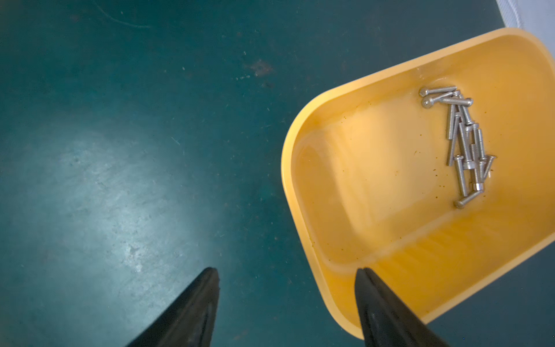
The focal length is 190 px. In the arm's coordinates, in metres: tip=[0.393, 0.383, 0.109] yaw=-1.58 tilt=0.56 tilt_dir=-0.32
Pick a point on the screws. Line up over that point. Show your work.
Screws: pixel (464, 141)
Spot straight below the gripper: (260, 235)
Offset right in the picture ≈ 0.229 m
Offset up in the picture ≈ 0.093 m
Picture right, in the arm's axes = (cos(yaw), sin(yaw)) = (cos(-1.58), sin(-1.58)) = (-0.009, -1.000)
Picture up, in the arm's axes = (-sin(yaw), cos(yaw)) = (1.000, -0.009)
Move = offset right * picture right + offset up * picture up = 0.229 * (-0.009, -1.000) + 0.093 * (1.000, -0.009) = (0.091, -0.230) m
Target = tip + move = (0.393, 0.383) + (0.091, -0.230) = (0.484, 0.153) m
Length of the move = sqrt(0.091^2 + (-0.230)^2) = 0.247 m
Already lined up (within 0.02 m)? 0.247 >= 0.02, so no
